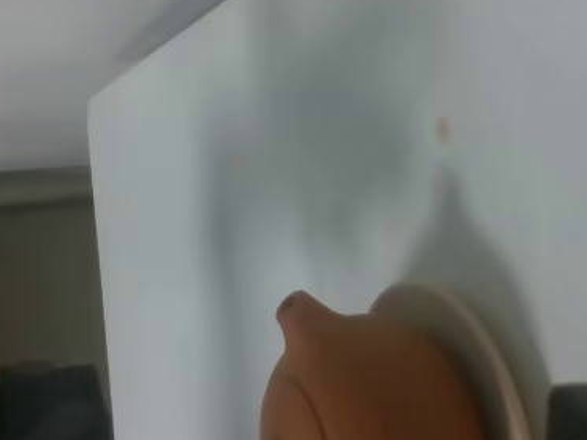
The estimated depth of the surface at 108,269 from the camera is 84.5 centimetres.
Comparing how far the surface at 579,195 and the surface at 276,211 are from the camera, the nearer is the surface at 579,195.
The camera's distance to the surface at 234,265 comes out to 56.6 centimetres.
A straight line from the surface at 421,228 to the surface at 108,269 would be 50.0 centimetres long.
